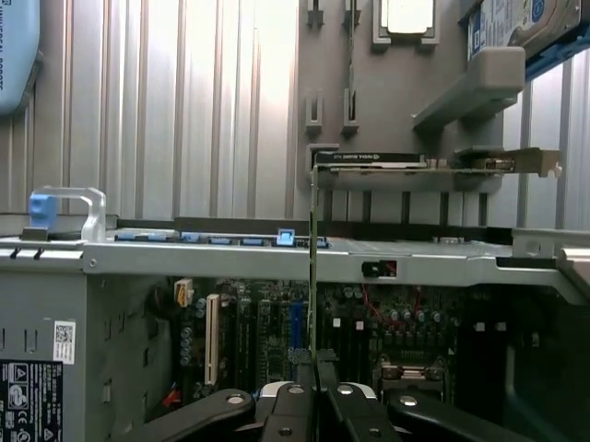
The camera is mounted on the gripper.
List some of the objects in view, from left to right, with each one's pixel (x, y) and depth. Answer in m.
- light blue plastic object: [42, 208], 0.219 m
- computer motherboard: [247, 335], 0.360 m
- light blue plastic object: [258, 242], 0.234 m
- light blue plastic object: [286, 238], 0.244 m
- gray plastic holder: [314, 102], 0.354 m
- gray plastic holder: [381, 40], 0.354 m
- gray plastic holder: [491, 83], 0.229 m
- hard drive: [536, 26], 0.254 m

